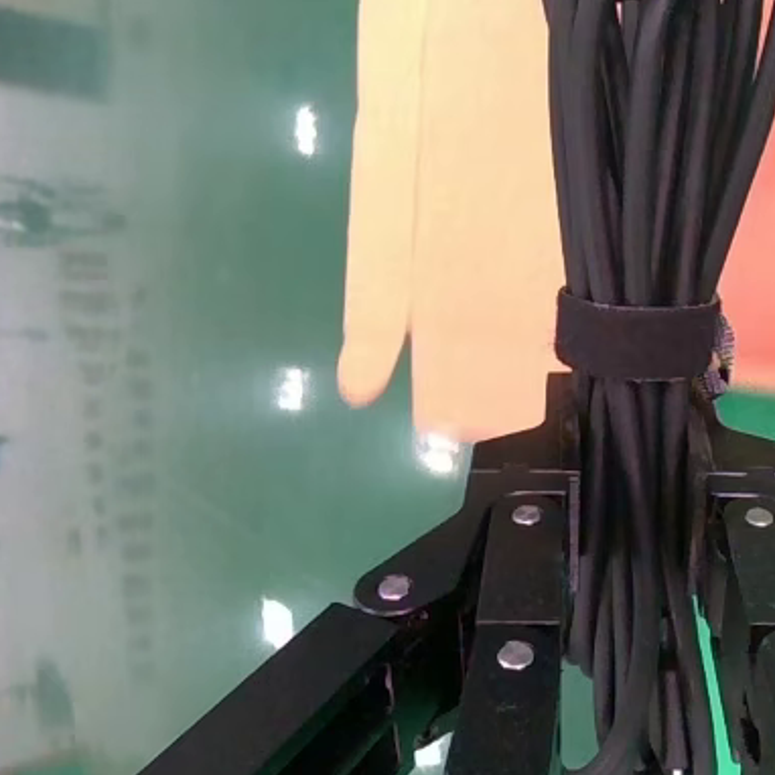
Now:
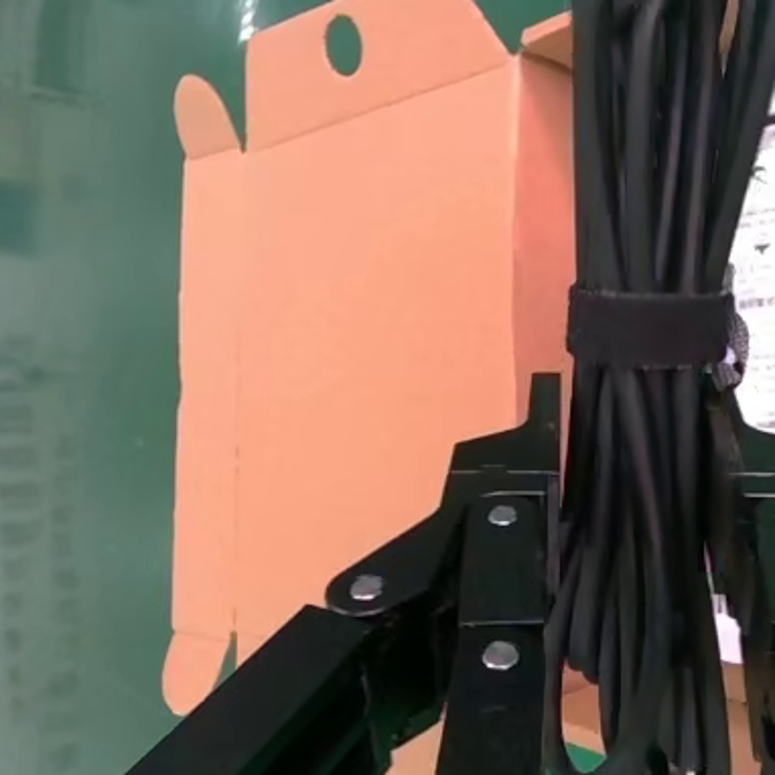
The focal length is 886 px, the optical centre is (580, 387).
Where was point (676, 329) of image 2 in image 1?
moved
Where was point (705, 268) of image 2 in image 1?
on the gripper
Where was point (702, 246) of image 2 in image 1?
on the gripper
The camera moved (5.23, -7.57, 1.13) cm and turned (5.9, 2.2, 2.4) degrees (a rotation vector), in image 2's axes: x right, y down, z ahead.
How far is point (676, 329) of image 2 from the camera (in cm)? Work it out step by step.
Match in image 1: it moved, so can't triangulate
Estimated depth: about 13.3 cm
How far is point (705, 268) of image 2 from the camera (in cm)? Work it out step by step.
Match in image 1: it moves with the camera, so can't triangulate
Estimated depth: about 13.6 cm
